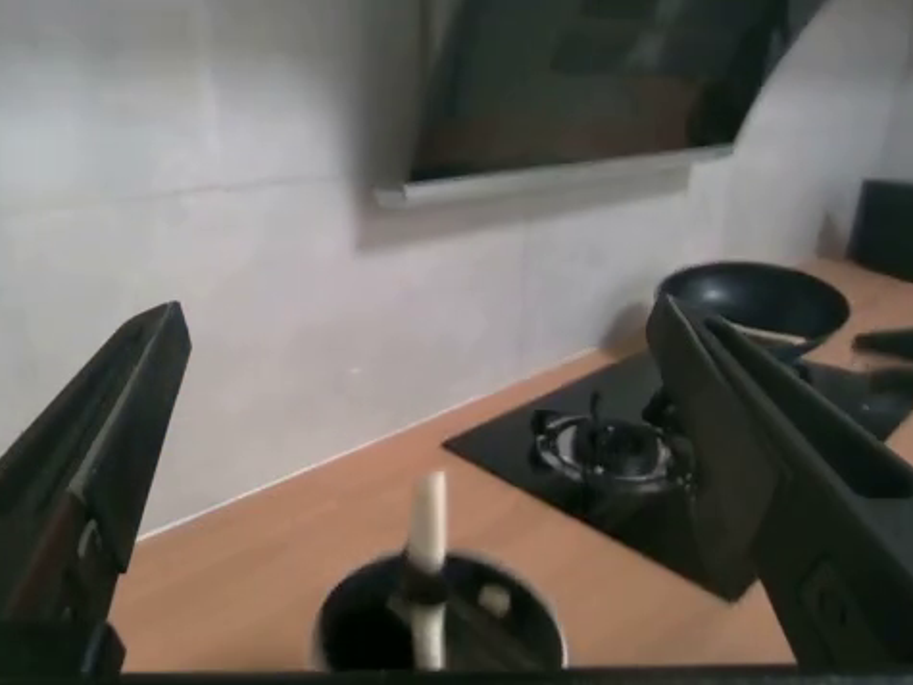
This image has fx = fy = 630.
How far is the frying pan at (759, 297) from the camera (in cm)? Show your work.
Real size ≈ 24.5 cm
Edge pixels: (699, 265), (829, 335)
Size in the image = √((829 − 699)² + (335 − 265)²) = 148 px
Depth = focal length × real size / size in the image = 630 × 24.5 / 148 = 104.3 cm
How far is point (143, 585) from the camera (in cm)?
67.1
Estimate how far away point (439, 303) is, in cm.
100.6
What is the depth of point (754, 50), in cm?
97.3
